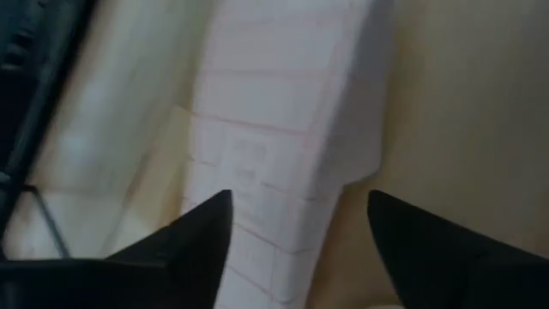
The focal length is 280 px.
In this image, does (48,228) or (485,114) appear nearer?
(485,114)

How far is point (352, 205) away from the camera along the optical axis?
165 millimetres

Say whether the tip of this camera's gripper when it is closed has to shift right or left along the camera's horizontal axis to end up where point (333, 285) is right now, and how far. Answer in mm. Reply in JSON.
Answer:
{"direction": "right", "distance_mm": 23}

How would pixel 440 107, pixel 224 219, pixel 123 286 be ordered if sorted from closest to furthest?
pixel 123 286, pixel 224 219, pixel 440 107

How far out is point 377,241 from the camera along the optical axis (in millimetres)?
99

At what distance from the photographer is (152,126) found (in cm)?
27.4

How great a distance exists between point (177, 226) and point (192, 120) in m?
0.19

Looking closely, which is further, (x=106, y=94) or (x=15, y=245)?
(x=15, y=245)

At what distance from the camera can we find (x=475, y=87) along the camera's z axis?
0.470ft

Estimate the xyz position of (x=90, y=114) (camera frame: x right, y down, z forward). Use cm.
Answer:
(-23.2, -5.3, 34.4)

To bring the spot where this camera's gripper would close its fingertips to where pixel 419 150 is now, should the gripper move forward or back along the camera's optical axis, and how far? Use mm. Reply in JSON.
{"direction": "forward", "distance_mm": 42}

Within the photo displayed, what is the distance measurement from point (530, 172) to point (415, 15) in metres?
0.10

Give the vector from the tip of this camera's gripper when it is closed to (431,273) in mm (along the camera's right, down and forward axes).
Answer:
(29, 10, -40)

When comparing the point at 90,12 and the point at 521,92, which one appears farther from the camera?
the point at 90,12

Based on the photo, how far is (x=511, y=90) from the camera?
0.14m

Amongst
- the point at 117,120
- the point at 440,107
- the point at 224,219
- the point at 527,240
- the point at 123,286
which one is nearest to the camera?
the point at 123,286

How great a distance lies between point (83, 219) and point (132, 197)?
0.293 ft

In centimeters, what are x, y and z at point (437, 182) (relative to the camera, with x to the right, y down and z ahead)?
(8.5, 1.3, 14.5)

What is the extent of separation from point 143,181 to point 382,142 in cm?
21.9

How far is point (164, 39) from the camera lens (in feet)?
0.96

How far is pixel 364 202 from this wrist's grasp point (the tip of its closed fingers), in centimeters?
6.7

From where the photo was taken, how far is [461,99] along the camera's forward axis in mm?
146

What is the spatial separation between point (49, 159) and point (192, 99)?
0.28 metres

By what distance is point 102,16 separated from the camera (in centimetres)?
37.6

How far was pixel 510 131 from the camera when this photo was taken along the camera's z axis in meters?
0.13

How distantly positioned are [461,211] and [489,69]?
0.07 m

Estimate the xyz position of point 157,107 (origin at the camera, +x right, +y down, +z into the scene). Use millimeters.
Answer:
(-119, -49, 276)
